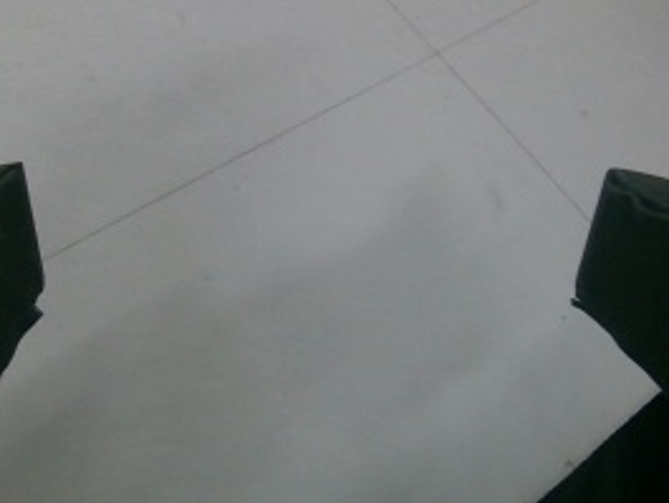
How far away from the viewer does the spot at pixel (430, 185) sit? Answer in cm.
Its depth is about 15.2 centimeters.
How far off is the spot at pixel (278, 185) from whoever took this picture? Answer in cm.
Close to 14.3 centimeters.
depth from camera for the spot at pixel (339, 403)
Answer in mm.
I'd say 125 millimeters.
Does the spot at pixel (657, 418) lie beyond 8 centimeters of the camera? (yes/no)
yes
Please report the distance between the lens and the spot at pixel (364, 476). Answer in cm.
I'd estimate 12.0 centimeters.
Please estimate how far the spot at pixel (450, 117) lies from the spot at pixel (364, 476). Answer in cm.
Around 10.1 centimeters.
